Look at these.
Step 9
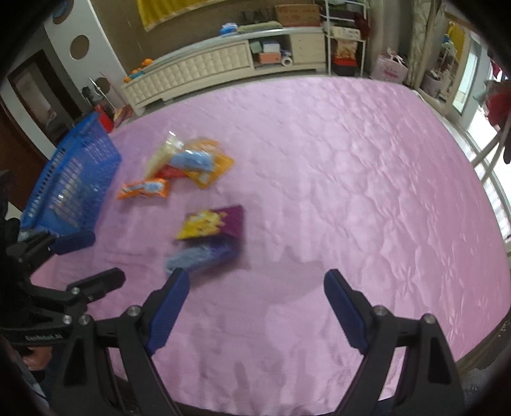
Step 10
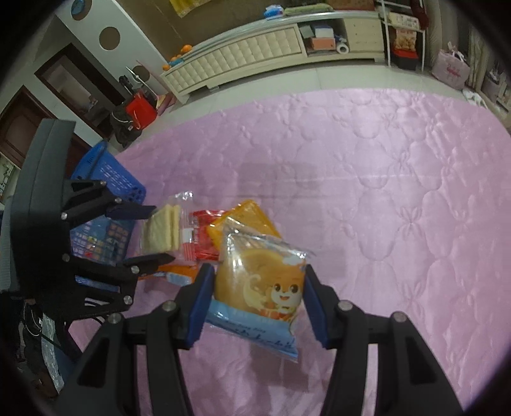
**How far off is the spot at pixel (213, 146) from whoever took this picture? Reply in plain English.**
The spot at pixel (213, 146) lies at roughly 29.1 cm from the camera.

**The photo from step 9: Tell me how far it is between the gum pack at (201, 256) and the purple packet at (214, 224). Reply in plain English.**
The distance of the gum pack at (201, 256) from the purple packet at (214, 224) is about 3.6 cm.

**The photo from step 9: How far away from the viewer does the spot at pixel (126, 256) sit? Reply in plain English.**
The spot at pixel (126, 256) appears at a camera distance of 23.4 cm.

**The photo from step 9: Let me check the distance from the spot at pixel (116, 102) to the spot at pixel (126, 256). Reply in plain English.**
The spot at pixel (116, 102) and the spot at pixel (126, 256) sit about 214.0 cm from each other.

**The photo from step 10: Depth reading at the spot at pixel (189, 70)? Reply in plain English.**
By my estimate, the spot at pixel (189, 70) is 110.9 cm from the camera.

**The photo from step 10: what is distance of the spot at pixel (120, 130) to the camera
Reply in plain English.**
By my estimate, the spot at pixel (120, 130) is 140.1 cm from the camera.

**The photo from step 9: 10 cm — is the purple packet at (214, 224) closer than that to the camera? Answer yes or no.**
no

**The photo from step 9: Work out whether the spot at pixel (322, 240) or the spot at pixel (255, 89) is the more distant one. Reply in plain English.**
Of the spot at pixel (322, 240) and the spot at pixel (255, 89), the more distant from the viewpoint is the spot at pixel (255, 89).

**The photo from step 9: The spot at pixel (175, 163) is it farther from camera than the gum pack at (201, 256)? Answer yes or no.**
yes

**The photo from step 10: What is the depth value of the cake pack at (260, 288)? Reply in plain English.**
In camera coordinates, the cake pack at (260, 288) has a depth of 9.8 cm.

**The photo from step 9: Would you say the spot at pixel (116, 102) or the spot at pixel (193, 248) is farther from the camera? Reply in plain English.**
Checking the spot at pixel (116, 102) against the spot at pixel (193, 248), the farther from the camera turns out to be the spot at pixel (116, 102).

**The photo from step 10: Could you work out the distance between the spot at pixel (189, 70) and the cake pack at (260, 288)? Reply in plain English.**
A string stretched from the spot at pixel (189, 70) to the cake pack at (260, 288) would measure 160.6 cm.

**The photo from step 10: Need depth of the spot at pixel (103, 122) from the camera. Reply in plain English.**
The range from the camera to the spot at pixel (103, 122) is 263.5 cm.

